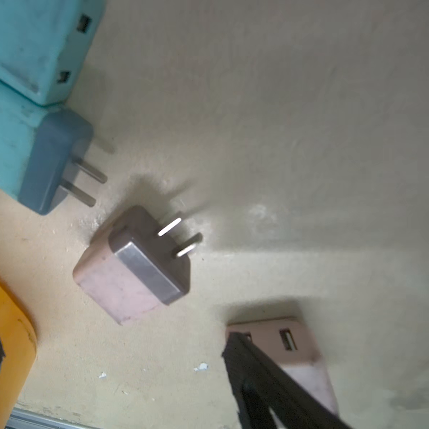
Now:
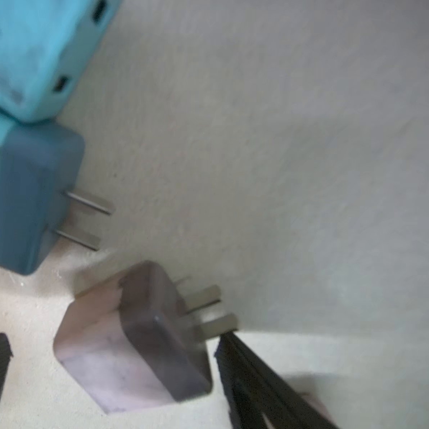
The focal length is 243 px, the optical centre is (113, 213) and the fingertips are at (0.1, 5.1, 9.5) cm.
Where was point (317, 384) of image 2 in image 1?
[301, 307]
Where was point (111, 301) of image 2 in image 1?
[106, 235]
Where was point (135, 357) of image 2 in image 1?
[125, 270]
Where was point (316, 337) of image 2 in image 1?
[292, 262]
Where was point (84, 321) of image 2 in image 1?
[91, 252]
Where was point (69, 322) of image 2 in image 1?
[84, 256]
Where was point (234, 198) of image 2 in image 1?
[203, 147]
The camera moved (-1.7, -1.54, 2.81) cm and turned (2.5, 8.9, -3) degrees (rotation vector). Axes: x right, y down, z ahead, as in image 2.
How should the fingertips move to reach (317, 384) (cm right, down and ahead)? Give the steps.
In image 1: (301, 307)
Lens distortion: small
With the camera's turn undone = (301, 307) rotated by (-2.5, -8.9, 3) degrees = (245, 318)
Parallax in x = 245 - 317 = -72 px
Pixels from centre = 245 - 113 = 132 px
Depth = (focal length × move right - pixels from centre × move ahead) / parallax = (243 × (-1.7) - 132 × 2.81) / (-72) = (-413.1 - 370.92) / (-72) = -784.02 / (-72) = 10.9 cm
Right of the camera ≈ 9.2 cm
Down from the camera ≈ 7.2 cm
From the fingertips = (right, down, depth) - fingertips = (9.2, 7.2, 10.9) - (0.1, 5.1, 9.5) = (9.1, 2.1, 1.4) cm
Would closing now pinch that exact spot? no
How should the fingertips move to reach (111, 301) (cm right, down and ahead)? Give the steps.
In image 1: (106, 235)
Lens distortion: small
With the camera's turn undone = (106, 235) rotated by (-2.5, -8.9, 3) degrees = (66, 245)
Parallax in y = 245 - 301 = -56 px
Pixels from centre = 245 - 213 = 32 px
Depth = (focal length × move down - pixels from centre × move ahead) / parallax = (243 × (-1.54) - 32 × 2.81) / (-56) = (-374.22 - 89.92) / (-56) = -464.14 / (-56) = 8.3 cm
Right of the camera ≈ -0.1 cm
Down from the camera ≈ 2.8 cm
From the fingertips = (right, down, depth) - fingertips = (-0.1, 2.8, 8.3) - (0.1, 5.1, 9.5) = (-0.2, -2.3, -1.2) cm
Would closing now pinch that exact spot? no
